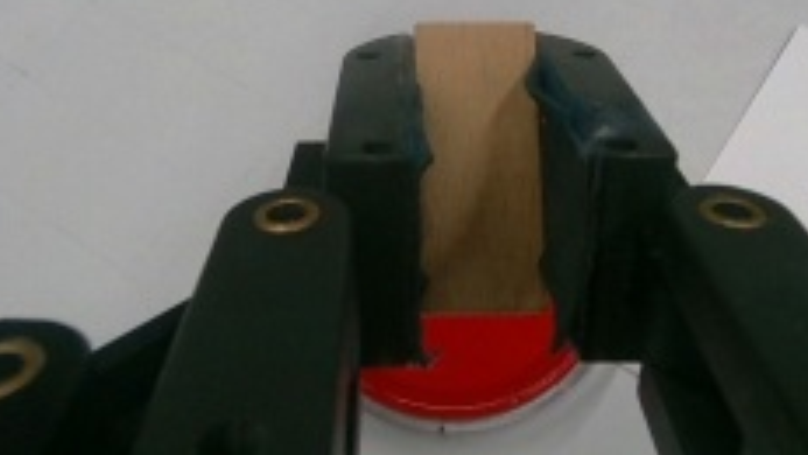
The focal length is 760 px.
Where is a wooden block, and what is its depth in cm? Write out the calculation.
Position in the image: (473, 57)
Opposite edges: (477, 27), (486, 311)
Size in pixels = sqrt((486 - 477)^2 + (311 - 27)^2) = 284 px
True size ≈ 3.9 cm
Distance = focal length * true size / size in pixels = 760 * 3.9 / 284 = 10.4 cm
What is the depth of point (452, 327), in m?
0.17
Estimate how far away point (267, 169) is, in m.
0.20
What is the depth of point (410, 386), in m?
0.17
